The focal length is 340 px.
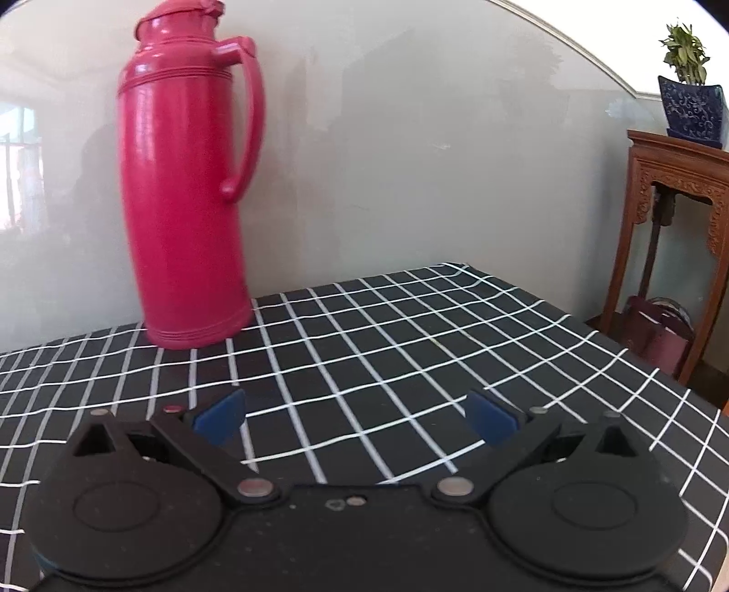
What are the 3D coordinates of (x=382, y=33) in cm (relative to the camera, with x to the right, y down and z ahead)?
(4.0, -41.3, 37.8)

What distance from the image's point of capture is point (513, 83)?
0.491 meters

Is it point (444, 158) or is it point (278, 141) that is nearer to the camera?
point (278, 141)

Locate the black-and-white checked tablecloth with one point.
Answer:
(410,337)

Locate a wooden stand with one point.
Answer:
(675, 191)

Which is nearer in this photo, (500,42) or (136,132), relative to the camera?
(136,132)

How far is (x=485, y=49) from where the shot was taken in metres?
0.443

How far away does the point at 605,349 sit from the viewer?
29.0 centimetres

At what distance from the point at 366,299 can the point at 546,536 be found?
15.47 inches

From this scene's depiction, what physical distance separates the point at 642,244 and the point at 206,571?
51.37 inches

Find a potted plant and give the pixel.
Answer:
(690, 87)

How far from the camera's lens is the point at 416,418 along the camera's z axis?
0.234 meters

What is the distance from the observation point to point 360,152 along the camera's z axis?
0.445 m

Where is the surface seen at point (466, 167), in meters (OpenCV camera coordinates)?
(0.188, -0.244, 0.520)

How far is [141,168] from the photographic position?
0.846 feet

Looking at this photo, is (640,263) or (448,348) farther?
(640,263)

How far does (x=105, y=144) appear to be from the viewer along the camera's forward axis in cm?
30.1

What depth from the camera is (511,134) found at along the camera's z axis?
1.746ft

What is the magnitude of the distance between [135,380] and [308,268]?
0.284 meters

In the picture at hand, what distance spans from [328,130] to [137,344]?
363 mm
